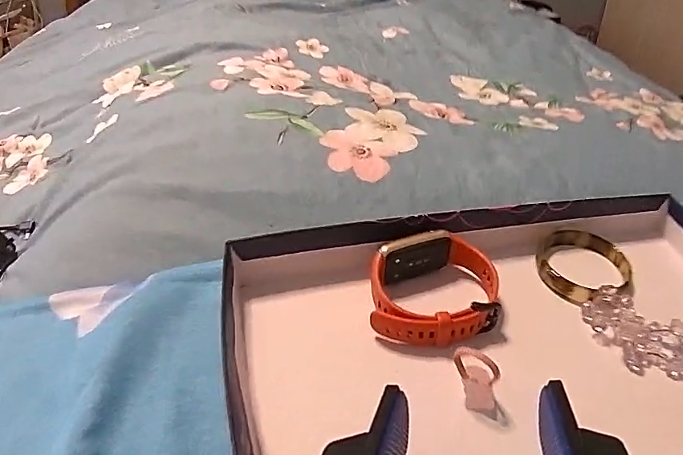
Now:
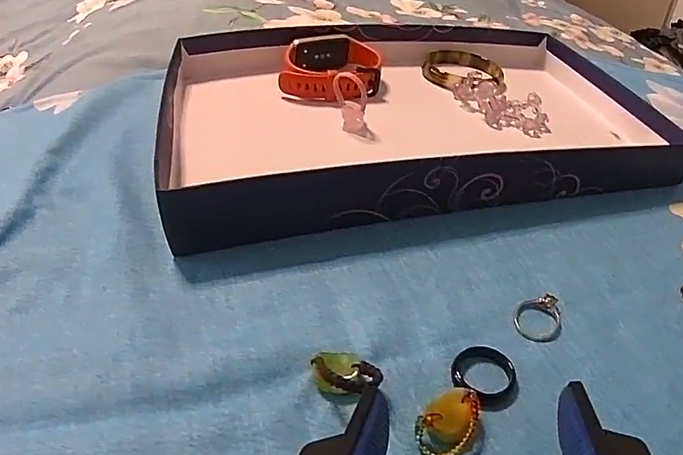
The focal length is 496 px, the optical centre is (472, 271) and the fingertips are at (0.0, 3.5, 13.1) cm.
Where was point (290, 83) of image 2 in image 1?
[388, 325]
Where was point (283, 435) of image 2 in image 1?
out of view
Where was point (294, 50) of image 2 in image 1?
[383, 261]
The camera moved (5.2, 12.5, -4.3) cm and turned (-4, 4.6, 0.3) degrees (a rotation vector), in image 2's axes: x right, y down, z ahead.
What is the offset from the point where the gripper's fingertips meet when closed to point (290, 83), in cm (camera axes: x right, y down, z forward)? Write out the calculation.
In image 1: (388, 325)
Lens distortion: too large to triangulate
Depth ≈ 27.2 cm
Right of the camera ≈ -11.0 cm
Down from the camera ≈ -11.5 cm
Offset = (right, down, depth) − fingertips = (-11.0, -11.5, 27.2) − (0.0, 3.5, 13.1) = (-11.0, -15.0, 14.1) cm
Between the fingers? no
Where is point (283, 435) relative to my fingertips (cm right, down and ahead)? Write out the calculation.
In image 1: out of view, so can't triangulate
Depth ≈ 13.5 cm
Right of the camera ≈ -5.6 cm
Down from the camera ≈ 4.9 cm
Offset = (right, down, depth) − fingertips = (-5.6, 4.9, 13.5) − (0.0, 3.5, 13.1) = (-5.6, 1.4, 0.4) cm
Between the fingers? no
